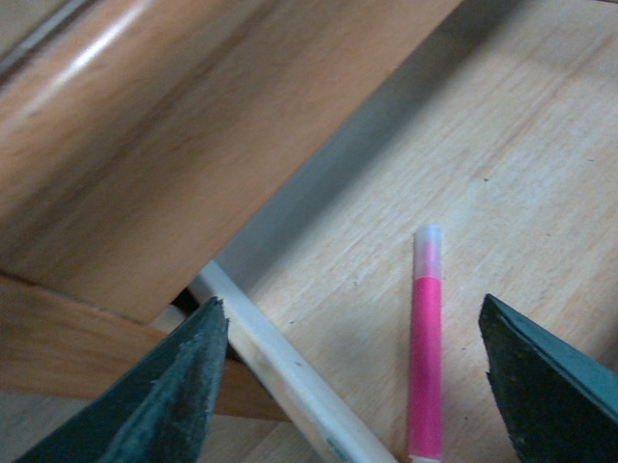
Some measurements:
Query: What about the pink marker, within 80 mm of the jaw tips? Write 1 for yes and 0 for no.
Result: 0
